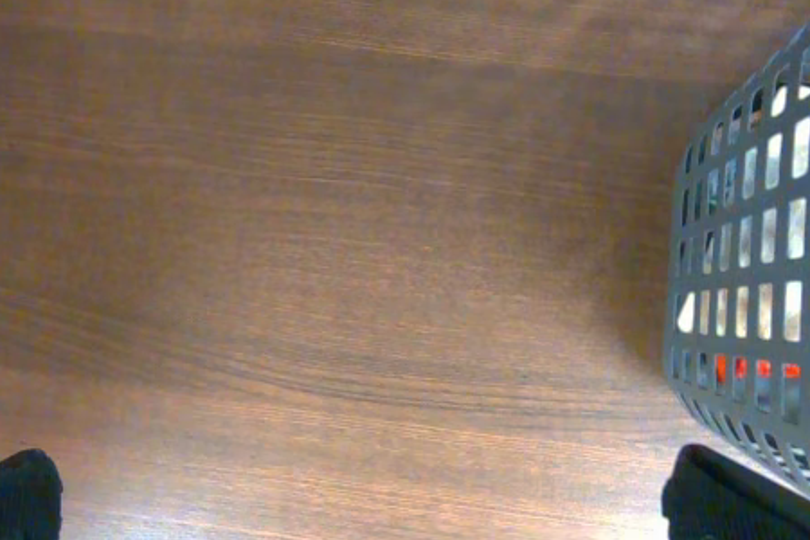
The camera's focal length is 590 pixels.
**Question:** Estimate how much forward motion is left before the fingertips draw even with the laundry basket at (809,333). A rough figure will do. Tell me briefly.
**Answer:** About 5 in.

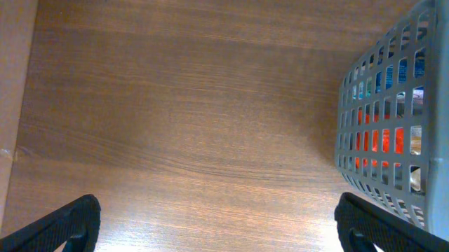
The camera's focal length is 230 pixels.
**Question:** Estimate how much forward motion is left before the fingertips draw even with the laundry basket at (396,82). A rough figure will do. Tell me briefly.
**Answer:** About 6 in.

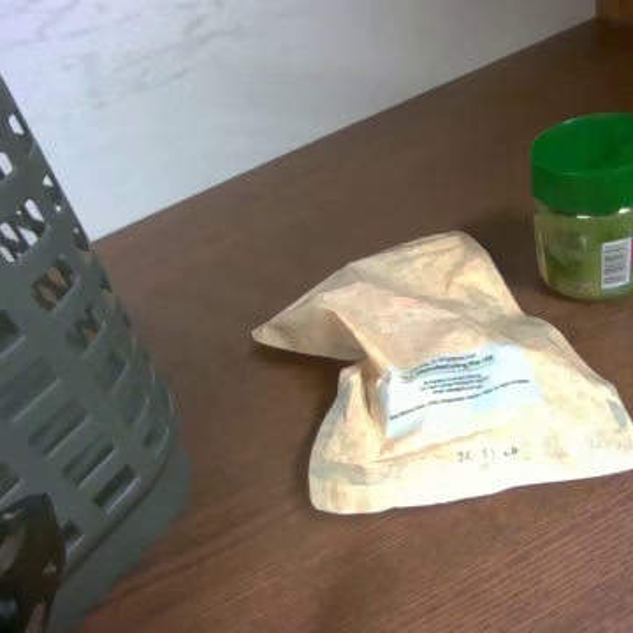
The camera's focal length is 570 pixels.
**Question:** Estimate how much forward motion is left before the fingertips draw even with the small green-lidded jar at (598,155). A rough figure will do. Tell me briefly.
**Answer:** About 9 in.

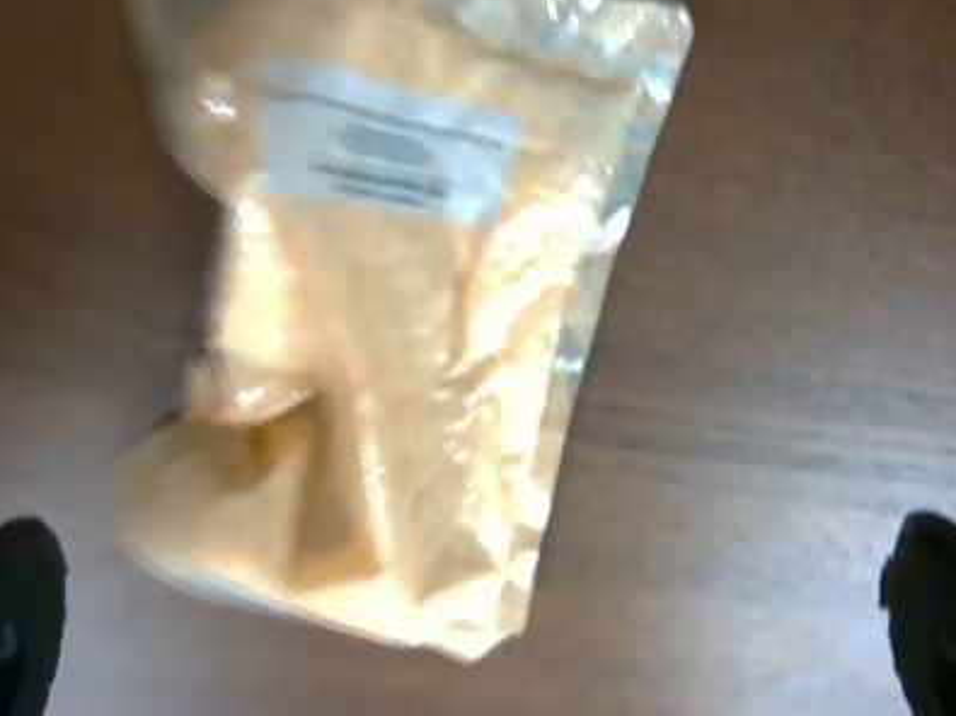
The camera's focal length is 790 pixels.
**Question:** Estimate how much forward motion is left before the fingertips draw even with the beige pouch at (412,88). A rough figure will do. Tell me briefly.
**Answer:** About 5 in.

